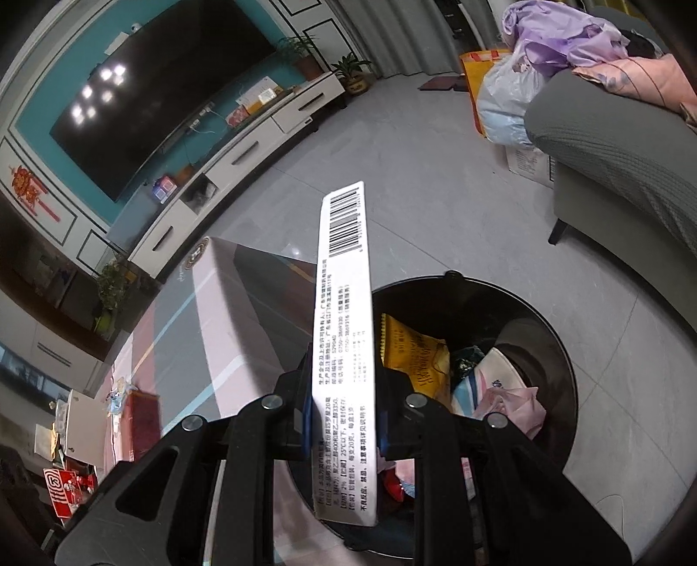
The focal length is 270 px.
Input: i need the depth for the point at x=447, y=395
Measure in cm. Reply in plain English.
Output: I'd say 23.3 cm.
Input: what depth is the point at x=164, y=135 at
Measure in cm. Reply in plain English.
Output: 138.9 cm, roughly.
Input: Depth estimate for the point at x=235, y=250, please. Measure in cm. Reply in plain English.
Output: That's 57.2 cm.
